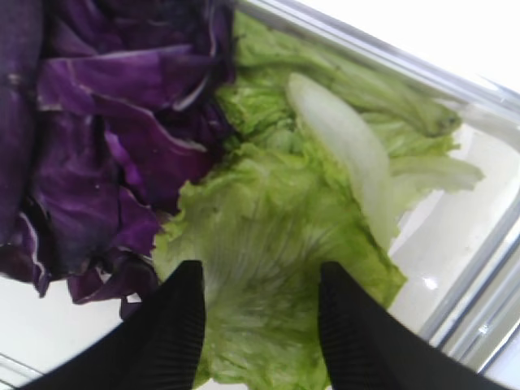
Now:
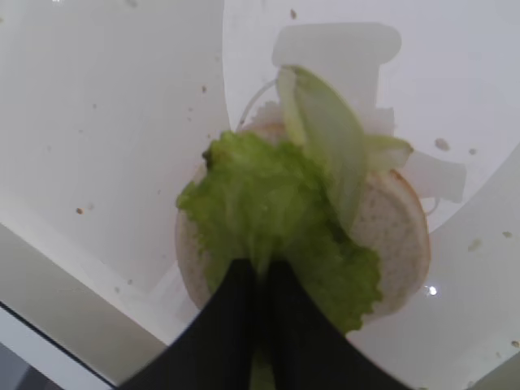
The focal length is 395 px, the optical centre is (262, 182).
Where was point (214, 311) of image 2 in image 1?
on the gripper
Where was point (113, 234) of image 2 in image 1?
out of view
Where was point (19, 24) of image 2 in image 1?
out of view
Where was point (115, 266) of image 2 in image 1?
out of view
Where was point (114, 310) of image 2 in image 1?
out of view
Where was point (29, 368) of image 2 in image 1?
out of view
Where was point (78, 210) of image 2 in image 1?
out of view
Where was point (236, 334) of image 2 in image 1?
on the gripper
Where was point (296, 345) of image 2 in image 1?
on the gripper
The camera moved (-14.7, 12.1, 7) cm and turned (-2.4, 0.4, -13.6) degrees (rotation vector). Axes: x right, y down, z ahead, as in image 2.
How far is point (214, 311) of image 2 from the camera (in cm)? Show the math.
In image 1: it moves with the camera, so can't triangulate
Estimated depth ≈ 8.7 cm
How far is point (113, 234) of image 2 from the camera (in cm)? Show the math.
In image 1: out of view, so can't triangulate
Estimated depth ≈ 16.9 cm
